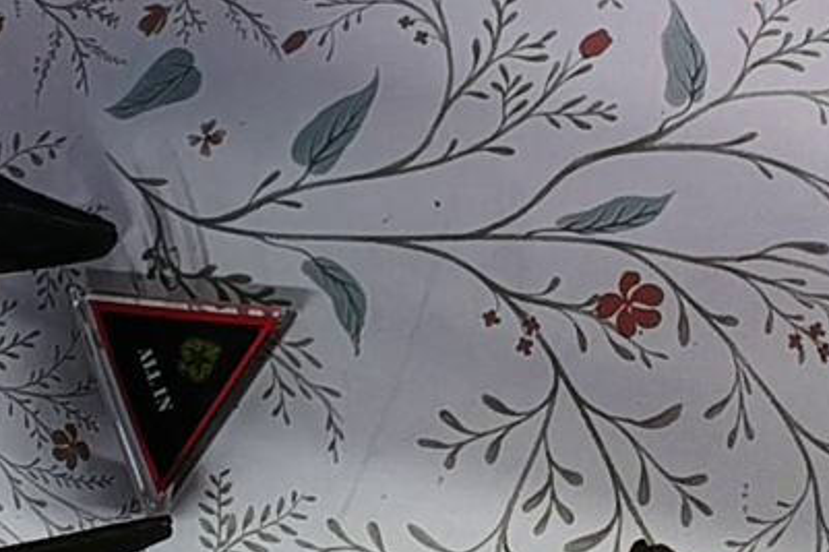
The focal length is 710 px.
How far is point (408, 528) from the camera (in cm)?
16.5
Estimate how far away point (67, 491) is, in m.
0.198
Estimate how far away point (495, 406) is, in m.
0.164
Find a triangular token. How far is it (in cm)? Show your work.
Position in the image: (178, 360)
Edges: (173, 489), (185, 301)
Apparent size = sqrt((185 - 173)^2 + (489 - 301)^2) = 188 px
Actual size ≈ 5.3 cm
Distance from the camera = focal length * actual size / apparent size = 710 * 5.3 / 188 = 20.0 cm
